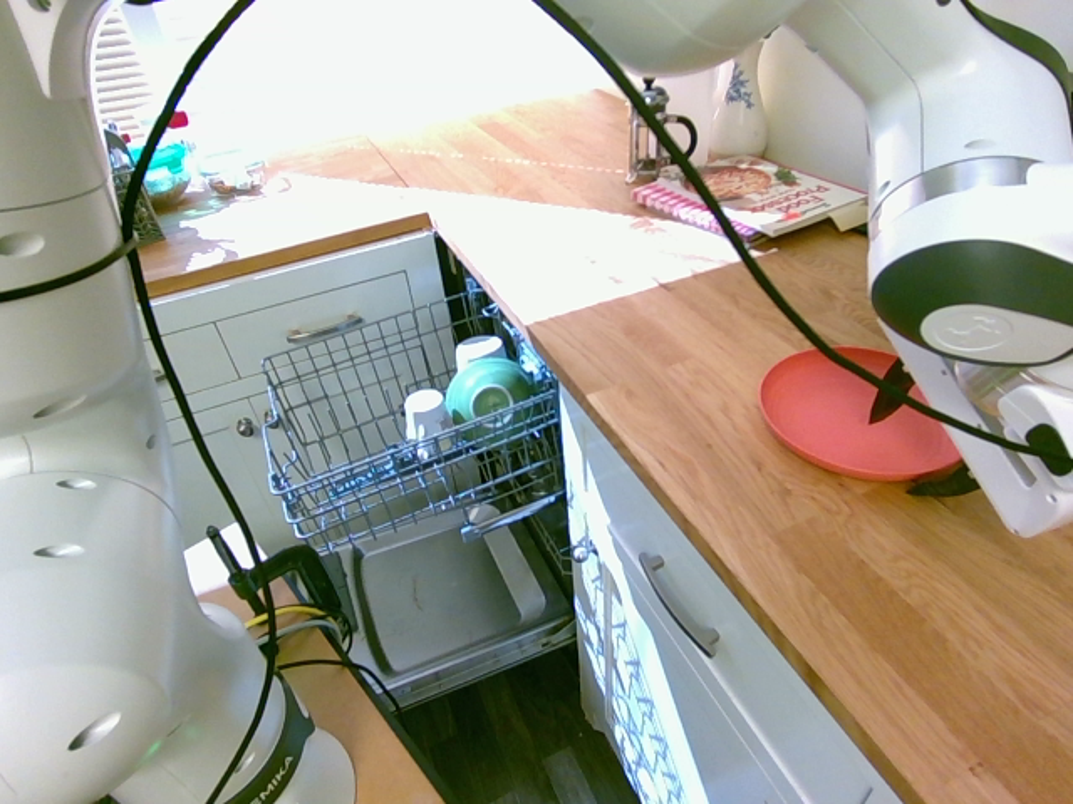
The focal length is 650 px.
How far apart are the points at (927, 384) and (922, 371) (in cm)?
1.1
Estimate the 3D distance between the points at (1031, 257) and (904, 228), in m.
0.06
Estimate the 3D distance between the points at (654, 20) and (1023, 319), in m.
0.23
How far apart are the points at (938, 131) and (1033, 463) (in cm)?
22.8
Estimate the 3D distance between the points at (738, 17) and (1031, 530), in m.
0.40
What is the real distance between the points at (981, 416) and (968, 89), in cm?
22.1
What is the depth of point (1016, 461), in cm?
43.1
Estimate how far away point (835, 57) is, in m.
0.34
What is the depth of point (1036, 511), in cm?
41.9
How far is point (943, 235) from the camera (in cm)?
30.6
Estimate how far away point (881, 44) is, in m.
0.33
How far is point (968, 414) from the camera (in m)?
0.46
